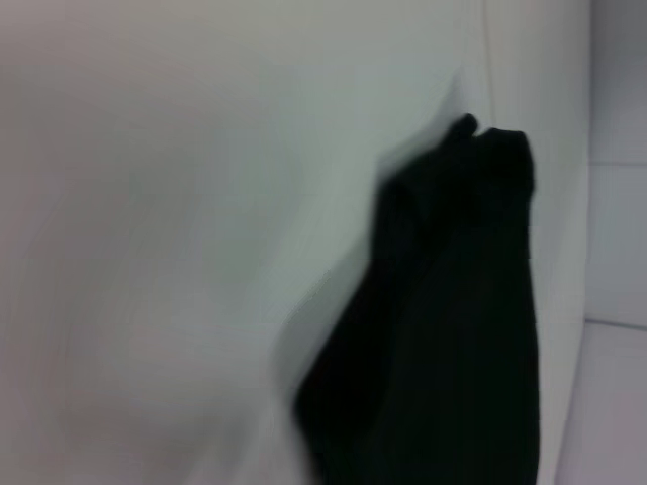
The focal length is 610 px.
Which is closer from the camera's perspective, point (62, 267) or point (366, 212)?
point (62, 267)

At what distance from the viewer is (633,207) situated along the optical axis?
1.045 m

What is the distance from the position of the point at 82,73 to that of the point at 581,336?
1.248 metres

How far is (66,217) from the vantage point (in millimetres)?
120

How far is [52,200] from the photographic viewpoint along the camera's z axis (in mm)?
117

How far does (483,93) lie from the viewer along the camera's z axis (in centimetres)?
40.2

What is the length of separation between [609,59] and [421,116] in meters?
0.751

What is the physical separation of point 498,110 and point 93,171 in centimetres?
37.3

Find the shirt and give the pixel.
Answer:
[445, 333]

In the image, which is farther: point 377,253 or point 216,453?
point 377,253

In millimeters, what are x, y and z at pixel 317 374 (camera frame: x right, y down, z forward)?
(0, 46, 223)

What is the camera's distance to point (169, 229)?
0.478ft

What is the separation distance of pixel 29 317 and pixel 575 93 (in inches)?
32.26

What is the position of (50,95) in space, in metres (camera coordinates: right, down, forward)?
(-0.049, -0.028, 0.115)

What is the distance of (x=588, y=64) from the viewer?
896 mm

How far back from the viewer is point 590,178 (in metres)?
1.045

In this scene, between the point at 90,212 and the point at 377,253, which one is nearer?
the point at 90,212

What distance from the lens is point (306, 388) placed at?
0.709 feet
